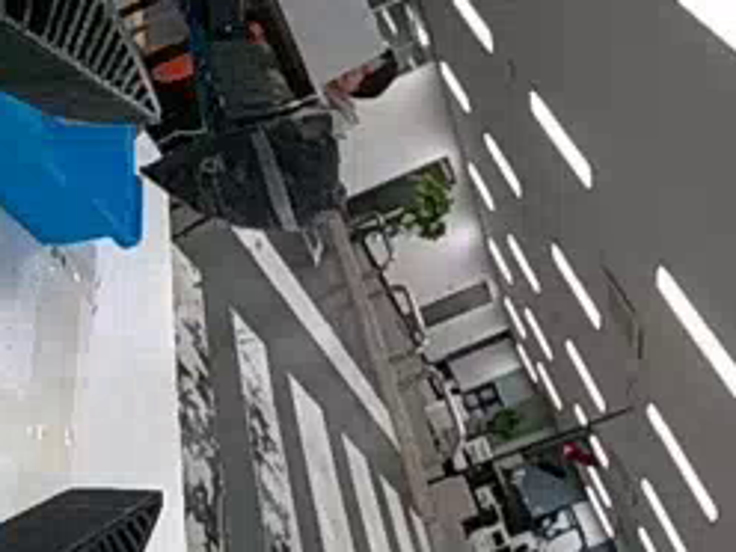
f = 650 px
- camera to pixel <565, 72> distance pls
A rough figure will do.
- Roughly 5.0m from the viewpoint.
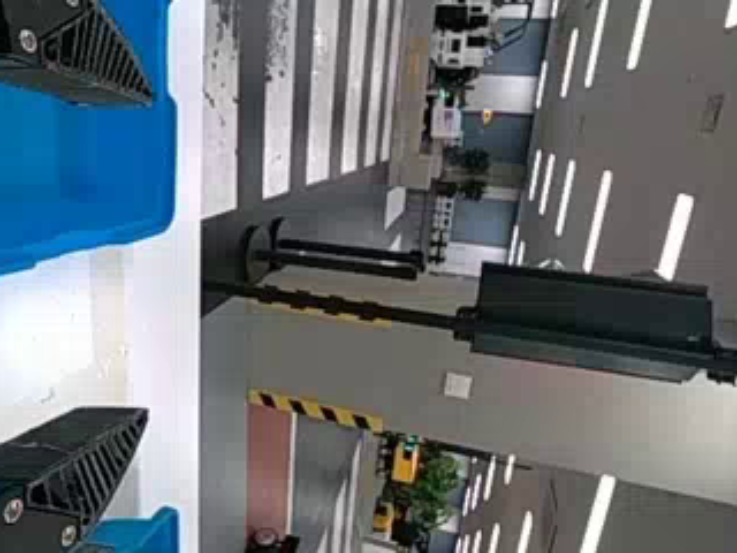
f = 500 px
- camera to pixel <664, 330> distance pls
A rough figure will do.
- Roughly 1.7m from the viewpoint.
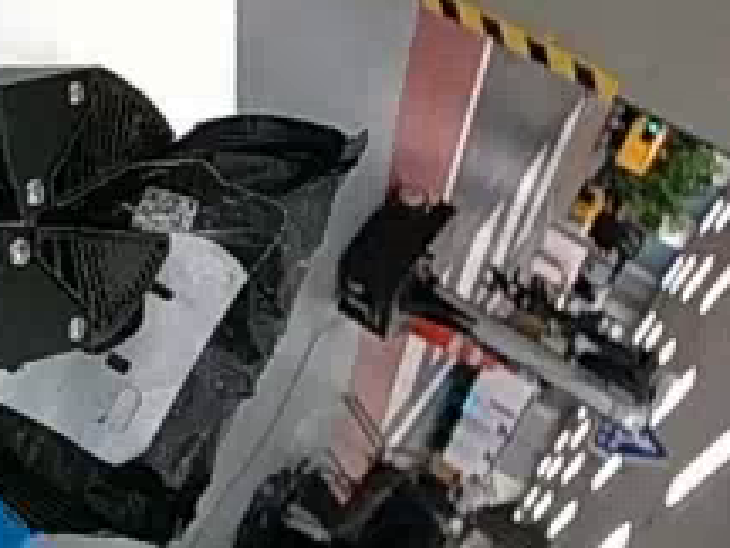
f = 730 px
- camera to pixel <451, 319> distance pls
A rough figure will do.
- Roughly 3.5m from the viewpoint.
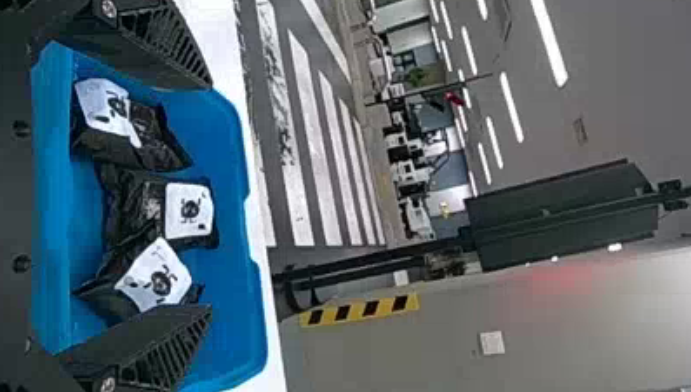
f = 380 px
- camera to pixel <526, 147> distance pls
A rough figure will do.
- Roughly 6.2m from the viewpoint.
